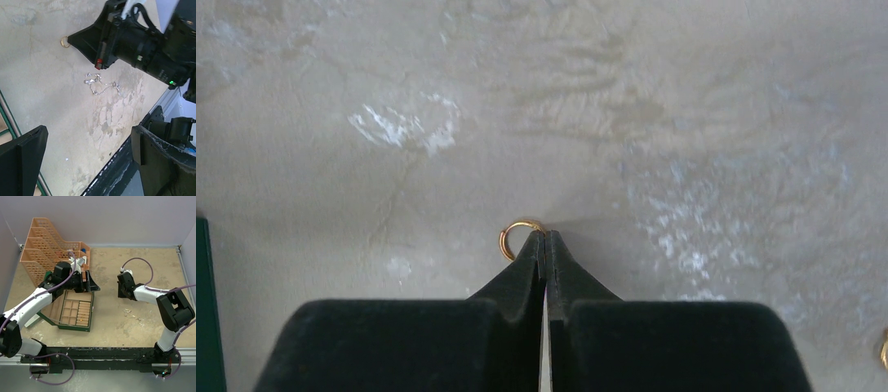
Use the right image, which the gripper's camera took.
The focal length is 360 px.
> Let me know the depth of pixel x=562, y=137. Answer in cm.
14.3 cm
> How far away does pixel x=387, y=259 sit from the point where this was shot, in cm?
16.2 cm
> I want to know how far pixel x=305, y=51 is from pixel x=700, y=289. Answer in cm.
19.3 cm
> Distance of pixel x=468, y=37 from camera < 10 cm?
no
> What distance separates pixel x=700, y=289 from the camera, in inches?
6.0 in
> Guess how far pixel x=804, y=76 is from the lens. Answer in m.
0.130 m
